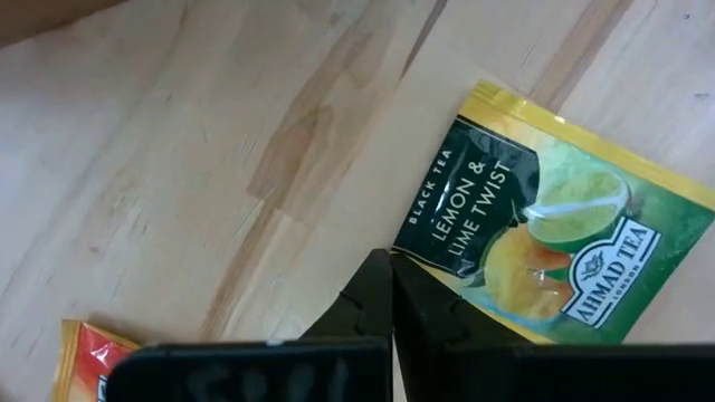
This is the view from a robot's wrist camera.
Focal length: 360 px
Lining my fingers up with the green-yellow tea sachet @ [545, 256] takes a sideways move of 4.5cm to the right.
